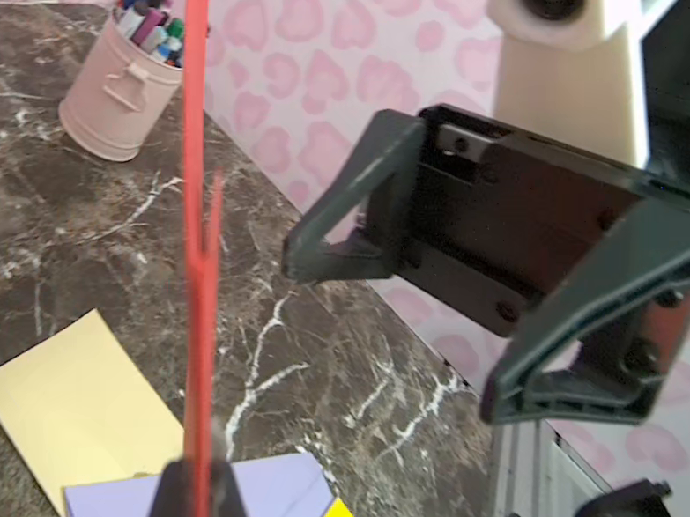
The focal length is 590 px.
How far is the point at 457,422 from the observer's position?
2.303ft

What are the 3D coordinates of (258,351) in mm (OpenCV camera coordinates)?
(-80, 75, 532)

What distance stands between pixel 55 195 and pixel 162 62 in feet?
0.47

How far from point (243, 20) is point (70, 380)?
0.58 m

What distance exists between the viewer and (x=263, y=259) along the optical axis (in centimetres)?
62.5

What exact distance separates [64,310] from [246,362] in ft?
0.54

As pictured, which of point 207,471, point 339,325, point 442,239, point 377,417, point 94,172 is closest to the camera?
point 207,471

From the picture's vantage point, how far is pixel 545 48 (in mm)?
210

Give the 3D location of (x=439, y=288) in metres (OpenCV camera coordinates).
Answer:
(0.034, 0.009, 0.257)

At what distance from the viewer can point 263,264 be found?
61.8 centimetres

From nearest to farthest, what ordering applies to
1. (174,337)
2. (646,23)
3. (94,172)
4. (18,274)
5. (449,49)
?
(646,23), (18,274), (174,337), (94,172), (449,49)

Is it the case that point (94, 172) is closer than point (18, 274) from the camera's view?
No

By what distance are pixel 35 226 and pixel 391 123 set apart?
31.9 cm

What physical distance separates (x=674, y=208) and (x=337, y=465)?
378 millimetres

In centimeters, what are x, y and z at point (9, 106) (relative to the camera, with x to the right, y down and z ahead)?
(-30.7, -12.8, 47.9)

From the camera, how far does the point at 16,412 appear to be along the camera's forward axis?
1.091 feet

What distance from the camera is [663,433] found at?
823 millimetres

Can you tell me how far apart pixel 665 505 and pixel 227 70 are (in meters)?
0.64

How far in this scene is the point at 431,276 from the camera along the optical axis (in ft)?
0.84

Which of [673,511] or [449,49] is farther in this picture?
[449,49]

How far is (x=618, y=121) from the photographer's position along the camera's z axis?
21.4 cm

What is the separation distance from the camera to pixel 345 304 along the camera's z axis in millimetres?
690

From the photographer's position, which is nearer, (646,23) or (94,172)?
(646,23)
